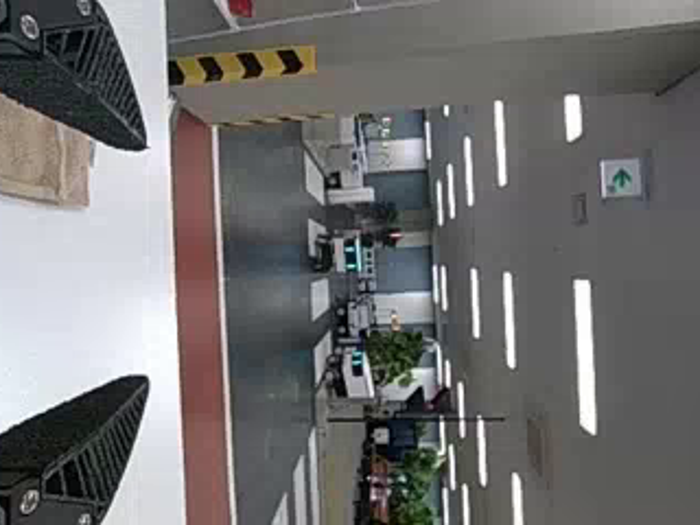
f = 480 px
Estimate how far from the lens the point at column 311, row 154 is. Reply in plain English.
The camera sees the point at column 311, row 154 at a depth of 722 centimetres.
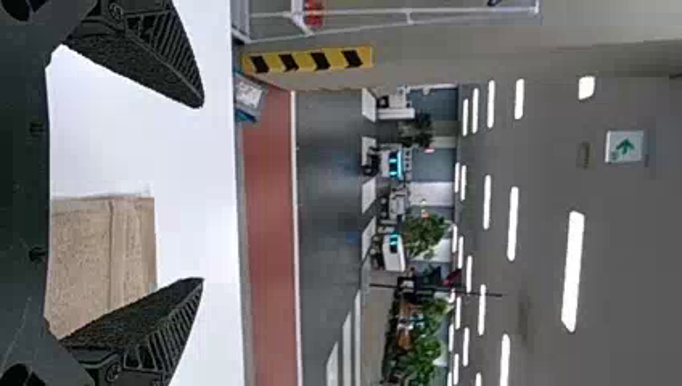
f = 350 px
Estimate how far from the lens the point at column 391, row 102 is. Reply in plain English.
The camera sees the point at column 391, row 102 at a depth of 869 centimetres.
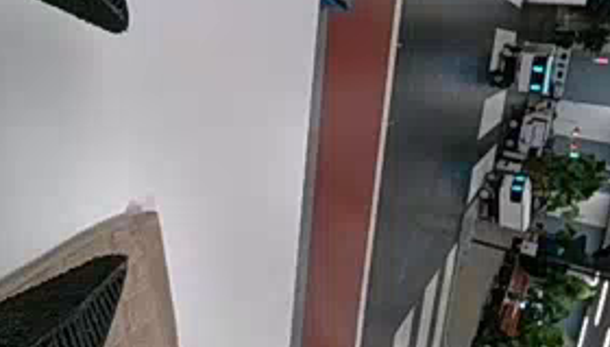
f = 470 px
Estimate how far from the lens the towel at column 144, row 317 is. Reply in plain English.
The camera sees the towel at column 144, row 317 at a depth of 35 centimetres.
